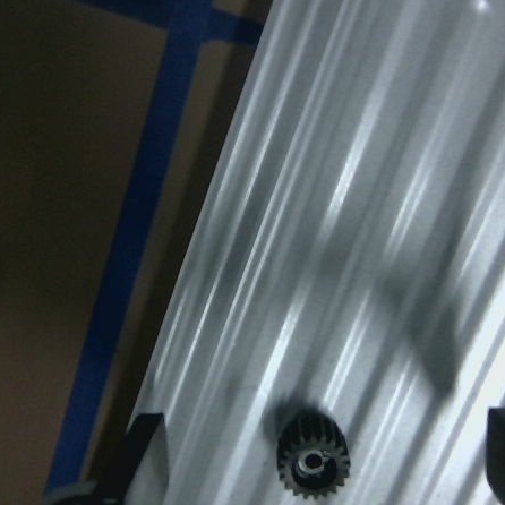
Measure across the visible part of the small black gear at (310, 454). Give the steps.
Actual size ≈ 2.1 cm
Edges: (277, 454), (348, 454)
Apparent size = 348 − 277 = 71 px
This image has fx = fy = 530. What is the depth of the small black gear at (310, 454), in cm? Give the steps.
Depth = focal length × actual size / apparent size = 530 × 2.1 / 71 = 15.7 cm
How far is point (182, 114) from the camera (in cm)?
15.3
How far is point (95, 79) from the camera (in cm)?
15.2
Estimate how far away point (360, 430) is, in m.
0.17
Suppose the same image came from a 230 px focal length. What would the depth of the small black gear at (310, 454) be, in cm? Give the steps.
Depth = focal length × actual size / apparent size = 230 × 2.1 / 71 = 6.8 cm
